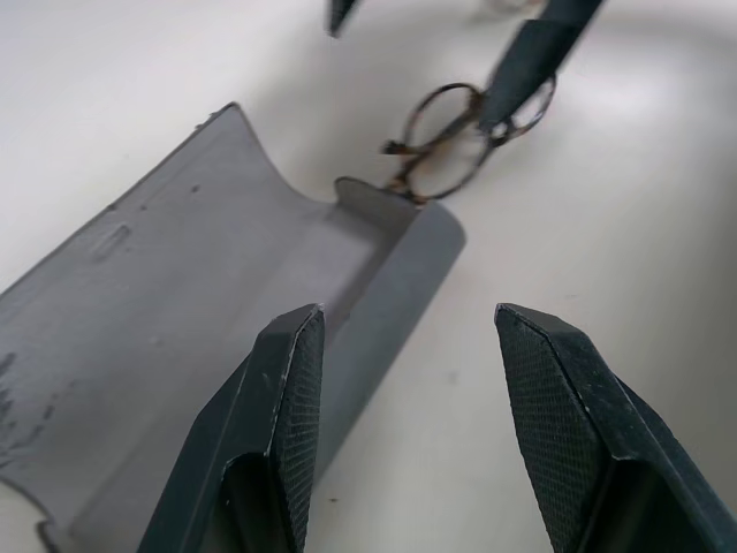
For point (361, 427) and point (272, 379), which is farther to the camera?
point (361, 427)

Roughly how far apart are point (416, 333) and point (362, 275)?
33 millimetres

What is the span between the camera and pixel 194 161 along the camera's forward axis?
6.71 inches

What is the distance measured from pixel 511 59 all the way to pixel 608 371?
0.15 m

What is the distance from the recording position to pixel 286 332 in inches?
3.19

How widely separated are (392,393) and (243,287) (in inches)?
2.92

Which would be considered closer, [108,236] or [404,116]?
[108,236]

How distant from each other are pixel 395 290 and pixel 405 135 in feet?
0.35

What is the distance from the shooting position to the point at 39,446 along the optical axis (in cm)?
14.6

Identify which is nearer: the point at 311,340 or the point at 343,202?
the point at 311,340

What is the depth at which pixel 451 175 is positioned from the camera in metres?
0.21

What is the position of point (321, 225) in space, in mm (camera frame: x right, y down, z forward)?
(-21, -23, 199)

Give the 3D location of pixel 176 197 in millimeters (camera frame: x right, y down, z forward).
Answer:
(-72, -30, 170)

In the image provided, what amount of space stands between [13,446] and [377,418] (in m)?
0.12

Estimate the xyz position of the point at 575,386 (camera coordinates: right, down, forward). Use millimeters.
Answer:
(31, 16, 68)

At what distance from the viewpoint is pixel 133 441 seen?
0.15 metres

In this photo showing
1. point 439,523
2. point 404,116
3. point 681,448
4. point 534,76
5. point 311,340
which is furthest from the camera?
point 404,116

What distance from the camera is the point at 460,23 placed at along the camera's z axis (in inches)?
11.14

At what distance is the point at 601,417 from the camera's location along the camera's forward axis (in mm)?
63

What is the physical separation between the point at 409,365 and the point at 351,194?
3.05 inches

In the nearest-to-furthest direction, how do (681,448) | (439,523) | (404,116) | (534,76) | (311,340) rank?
(681,448), (311,340), (439,523), (534,76), (404,116)

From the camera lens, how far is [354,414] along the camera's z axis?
0.14m

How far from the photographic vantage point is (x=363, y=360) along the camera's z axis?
14.3 centimetres
